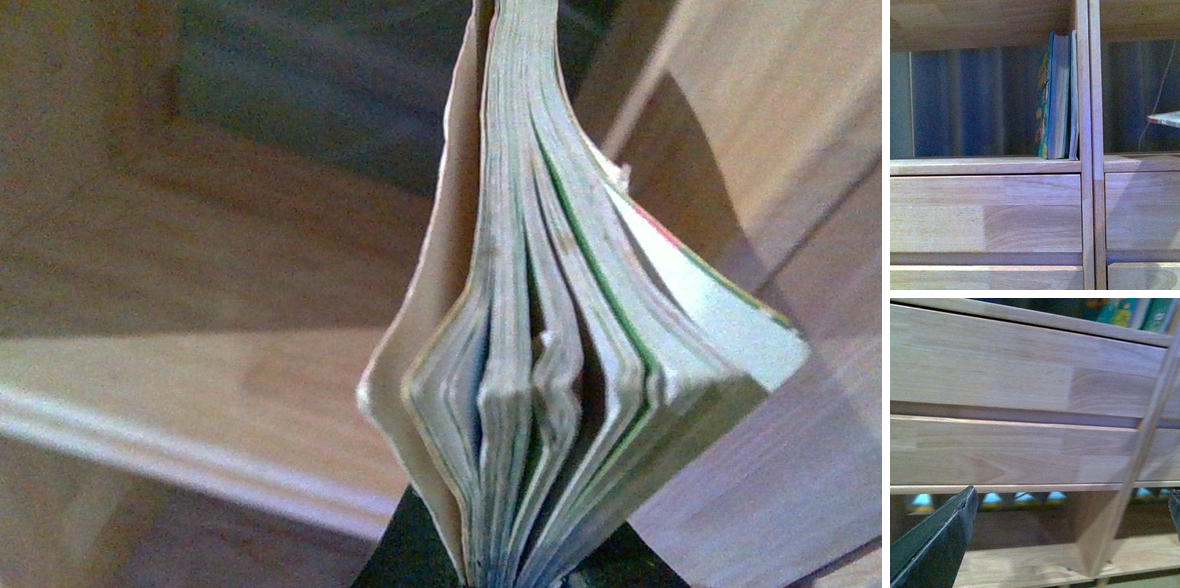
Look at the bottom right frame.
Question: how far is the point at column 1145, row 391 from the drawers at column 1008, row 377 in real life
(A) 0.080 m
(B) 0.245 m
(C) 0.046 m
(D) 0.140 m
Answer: (B)

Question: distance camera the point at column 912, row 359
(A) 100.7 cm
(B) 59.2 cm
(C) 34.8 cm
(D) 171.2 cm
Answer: (C)

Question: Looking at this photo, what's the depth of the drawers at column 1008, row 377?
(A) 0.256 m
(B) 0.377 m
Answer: (B)

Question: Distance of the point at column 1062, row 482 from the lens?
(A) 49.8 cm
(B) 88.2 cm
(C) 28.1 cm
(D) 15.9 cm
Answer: (A)

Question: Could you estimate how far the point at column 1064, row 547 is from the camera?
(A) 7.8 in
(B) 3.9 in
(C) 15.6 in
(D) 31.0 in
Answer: (D)

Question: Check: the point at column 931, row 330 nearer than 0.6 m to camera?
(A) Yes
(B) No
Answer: (A)

